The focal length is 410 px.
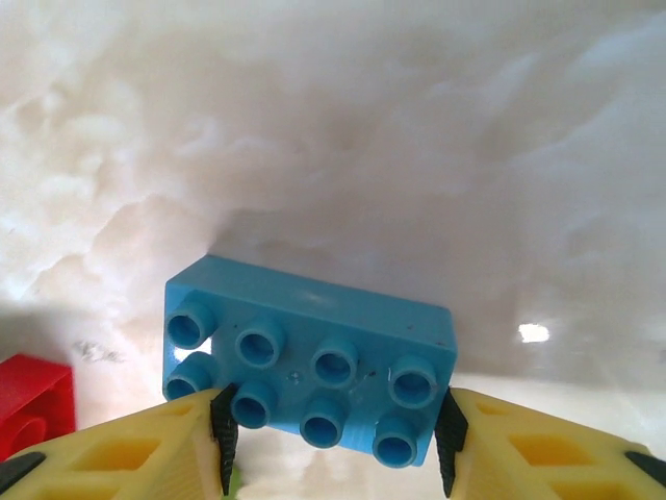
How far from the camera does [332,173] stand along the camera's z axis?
9.5 cm

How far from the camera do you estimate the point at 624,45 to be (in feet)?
0.255

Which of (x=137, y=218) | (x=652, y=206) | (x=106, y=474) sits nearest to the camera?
(x=106, y=474)

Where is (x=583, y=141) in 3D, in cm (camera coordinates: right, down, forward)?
(5.2, -2.3, 8.4)

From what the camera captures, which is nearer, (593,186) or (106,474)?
(106,474)

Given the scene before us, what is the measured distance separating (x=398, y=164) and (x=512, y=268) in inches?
1.41

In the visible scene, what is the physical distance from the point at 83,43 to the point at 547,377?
0.138m

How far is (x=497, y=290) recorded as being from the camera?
0.096m

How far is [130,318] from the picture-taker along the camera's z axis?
0.117m

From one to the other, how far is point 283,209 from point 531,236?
0.057 metres

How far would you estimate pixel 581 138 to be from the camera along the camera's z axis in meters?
0.084

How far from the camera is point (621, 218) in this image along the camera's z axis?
87 mm

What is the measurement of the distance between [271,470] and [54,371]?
7.2 cm

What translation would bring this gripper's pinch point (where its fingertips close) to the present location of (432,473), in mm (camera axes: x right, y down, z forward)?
(28, 27, 22)

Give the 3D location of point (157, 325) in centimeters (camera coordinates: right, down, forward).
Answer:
(-5.0, 2.0, 11.6)

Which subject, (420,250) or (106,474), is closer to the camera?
(106,474)

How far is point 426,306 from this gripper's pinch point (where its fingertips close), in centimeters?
3.2

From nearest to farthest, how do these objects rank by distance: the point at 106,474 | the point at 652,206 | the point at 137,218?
the point at 106,474
the point at 652,206
the point at 137,218

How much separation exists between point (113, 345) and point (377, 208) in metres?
0.088

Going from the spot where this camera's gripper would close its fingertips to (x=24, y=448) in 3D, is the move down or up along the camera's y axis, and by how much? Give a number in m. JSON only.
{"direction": "down", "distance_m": 0.021}

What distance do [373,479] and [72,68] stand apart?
135 millimetres

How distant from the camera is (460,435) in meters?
0.078

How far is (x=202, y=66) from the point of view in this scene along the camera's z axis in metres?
0.092

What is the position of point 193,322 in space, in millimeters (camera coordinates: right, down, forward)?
(-32, 15, 93)

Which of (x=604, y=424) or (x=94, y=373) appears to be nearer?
(x=604, y=424)

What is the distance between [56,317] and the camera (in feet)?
0.397

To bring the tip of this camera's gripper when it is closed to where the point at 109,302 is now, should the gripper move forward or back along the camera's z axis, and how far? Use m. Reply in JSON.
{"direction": "forward", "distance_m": 0.023}
